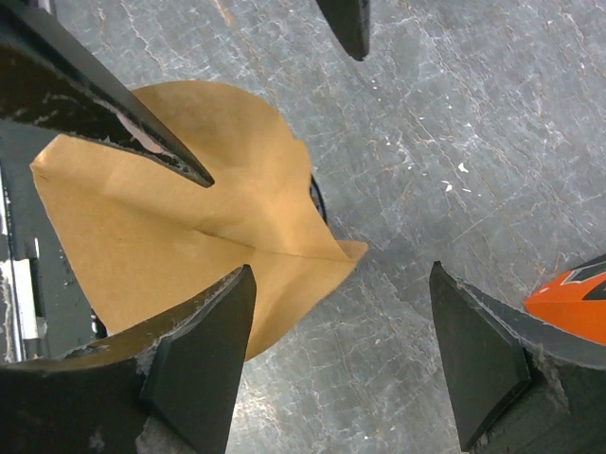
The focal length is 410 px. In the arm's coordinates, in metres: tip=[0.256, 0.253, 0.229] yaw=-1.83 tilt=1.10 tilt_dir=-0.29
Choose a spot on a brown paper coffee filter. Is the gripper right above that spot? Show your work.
Brown paper coffee filter: pixel (157, 234)
Going straight down, the gripper lands at: (341, 275)
Error right in the image ≈ -0.079 m
Error up in the image ≈ 0.019 m
Image right, in the arm's axes = (cos(yaw), sin(yaw)) = (cos(-1.83), sin(-1.83)) = (-0.256, -0.967)
Image up, in the arm's axes = (-sin(yaw), cos(yaw)) = (0.967, -0.256)
Move = error right × image right + error up × image up = -0.079 × (-0.256, -0.967) + 0.019 × (0.967, -0.256) = (0.039, 0.072) m
Goal = tip + move = (0.256, 0.253) + (0.039, 0.072) = (0.295, 0.325) m
Length of the move = √(0.039² + 0.072²) = 0.082 m
Lined up (within 0.02 m)? 0.082 ≥ 0.02, so no
